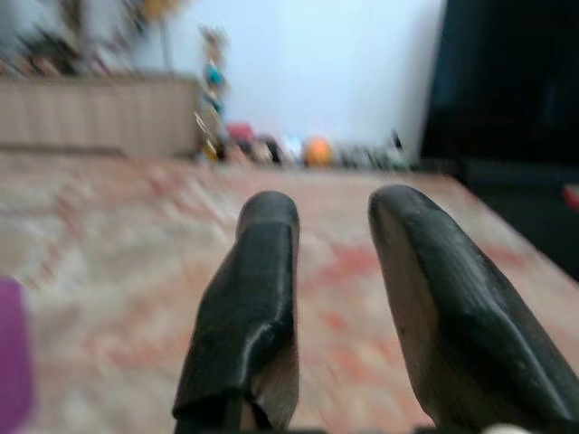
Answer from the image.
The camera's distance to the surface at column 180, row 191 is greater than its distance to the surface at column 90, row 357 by 377 millimetres.
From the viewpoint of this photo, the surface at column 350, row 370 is 265 millimetres away.
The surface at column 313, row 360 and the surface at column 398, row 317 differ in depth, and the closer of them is the surface at column 398, row 317.
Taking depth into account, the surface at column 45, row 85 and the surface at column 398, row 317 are 1033 millimetres apart.
